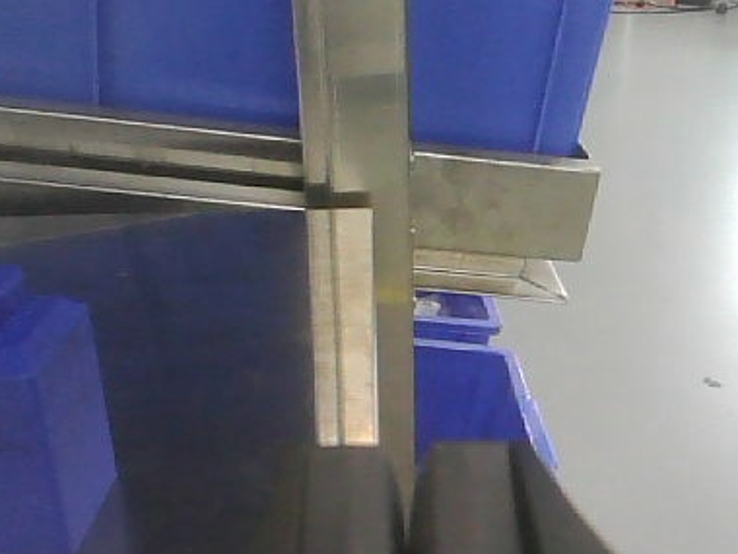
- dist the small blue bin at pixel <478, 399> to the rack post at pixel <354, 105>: 28.3 inches
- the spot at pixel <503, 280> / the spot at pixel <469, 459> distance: 22.3 inches
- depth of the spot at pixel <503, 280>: 26.2 inches
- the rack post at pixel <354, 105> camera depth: 21.5 inches
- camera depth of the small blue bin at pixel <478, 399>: 47.4 inches
